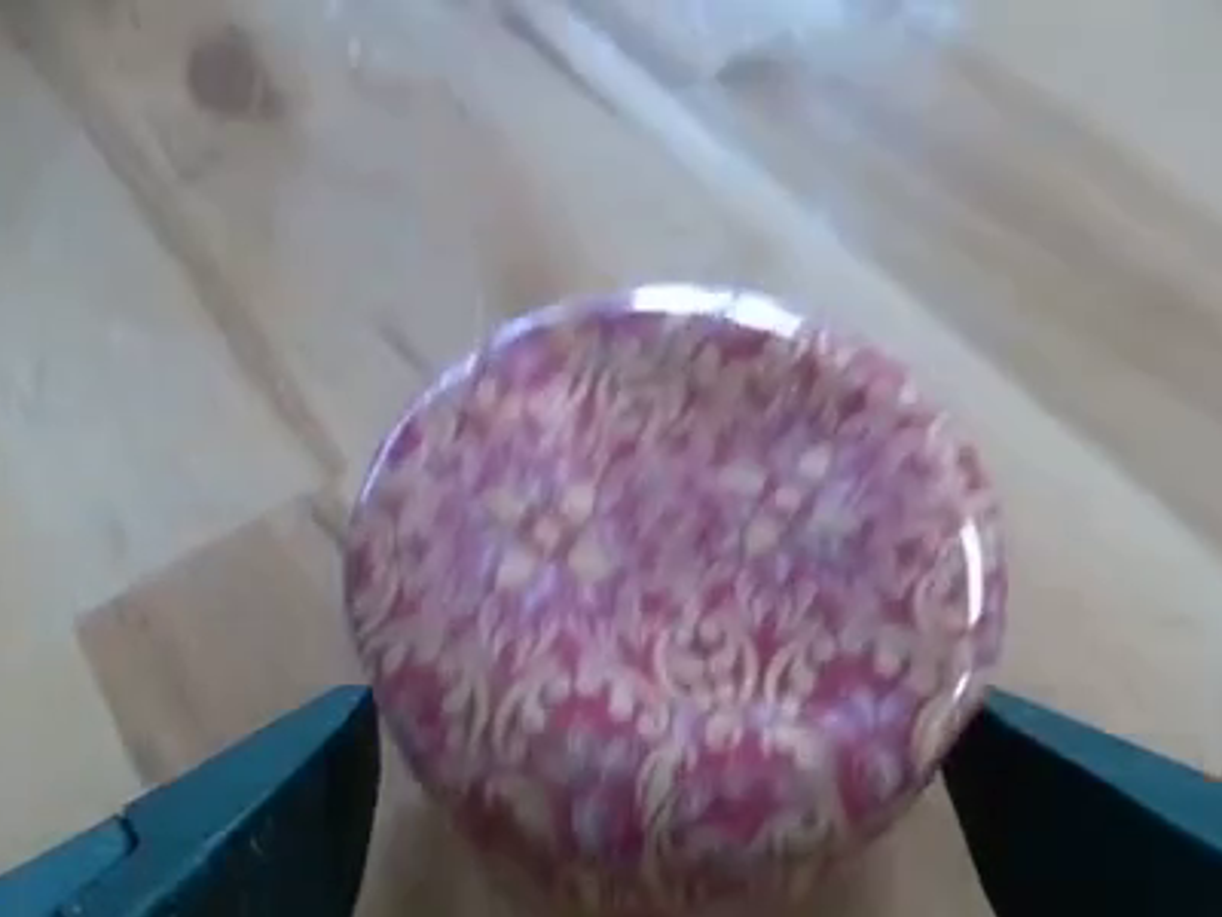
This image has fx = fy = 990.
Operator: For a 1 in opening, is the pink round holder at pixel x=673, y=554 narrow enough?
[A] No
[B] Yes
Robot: [A]
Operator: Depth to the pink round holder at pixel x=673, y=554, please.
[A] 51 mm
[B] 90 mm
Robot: [B]
